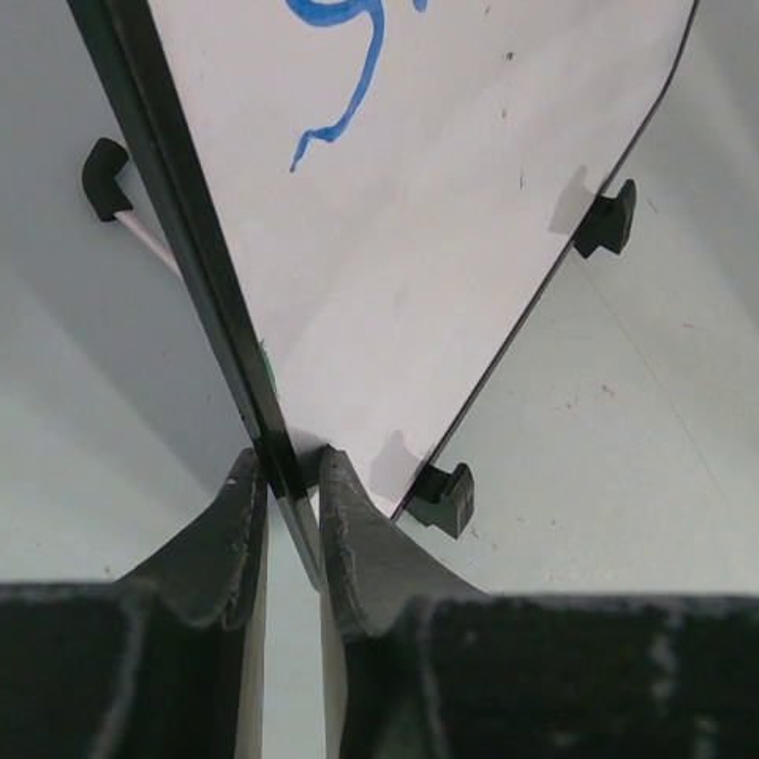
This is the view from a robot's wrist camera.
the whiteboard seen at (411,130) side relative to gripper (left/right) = Right.
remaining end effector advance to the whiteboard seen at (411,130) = 3.4 cm.
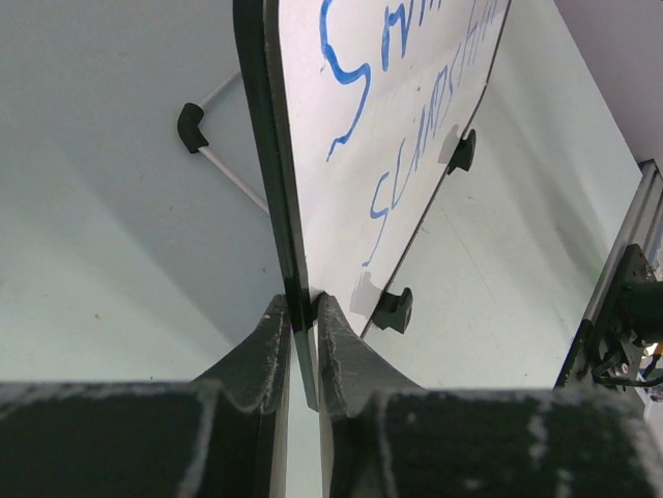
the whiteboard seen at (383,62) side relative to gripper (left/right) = Right.
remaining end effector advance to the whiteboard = 3.9 cm.
